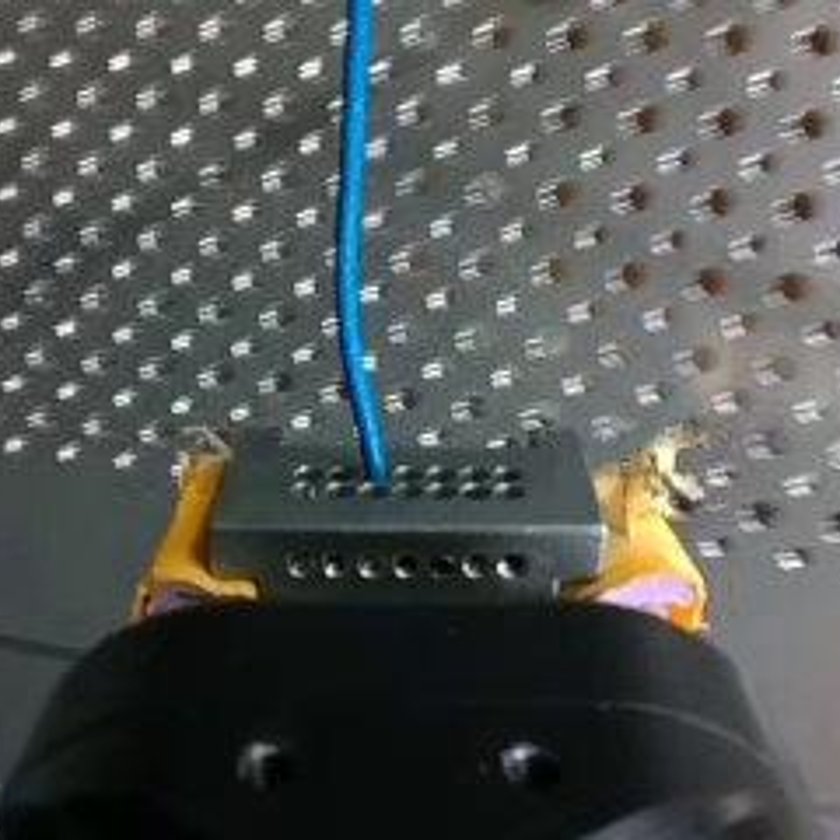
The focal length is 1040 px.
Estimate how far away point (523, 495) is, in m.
0.118
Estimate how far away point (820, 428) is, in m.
0.273
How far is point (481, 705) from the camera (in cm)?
7.8
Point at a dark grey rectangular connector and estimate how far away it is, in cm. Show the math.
Position in the image: (481, 530)
Edge pixels: (215, 516), (600, 516)
Apparent size = 600 - 215 = 385 px
Actual size ≈ 4.2 cm
Distance = focal length · actual size / apparent size = 1040 · 4.2 / 385 = 11.3 cm
